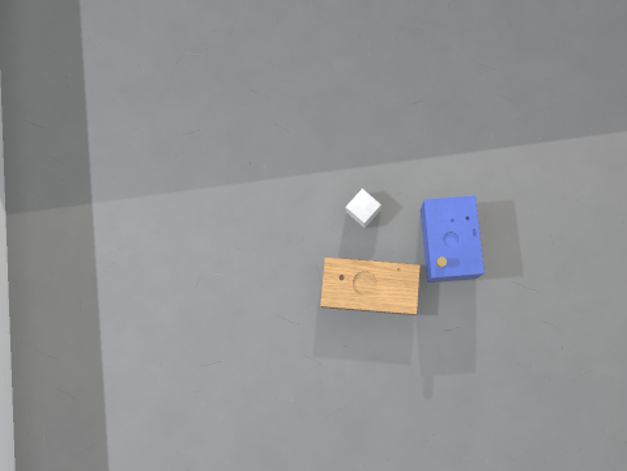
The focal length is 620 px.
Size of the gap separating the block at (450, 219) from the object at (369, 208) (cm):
5.9 cm
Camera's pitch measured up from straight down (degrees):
11°
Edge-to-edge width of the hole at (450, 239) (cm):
2.2 cm
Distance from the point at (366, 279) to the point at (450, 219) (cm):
14.7 cm
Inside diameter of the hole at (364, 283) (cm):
3.5 cm
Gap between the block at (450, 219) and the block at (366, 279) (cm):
1.1 cm
